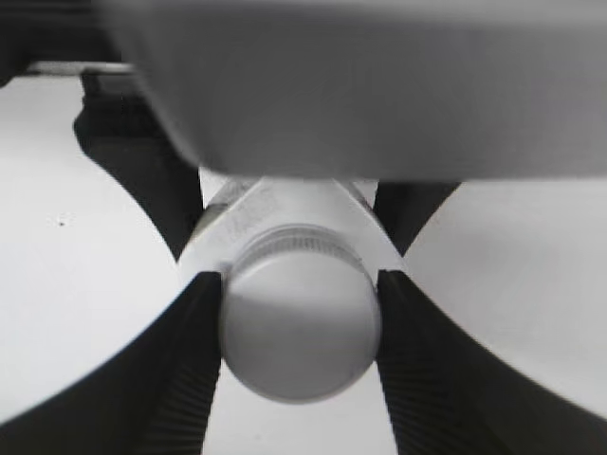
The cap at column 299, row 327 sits 0.015 metres from the gripper's fingertips.
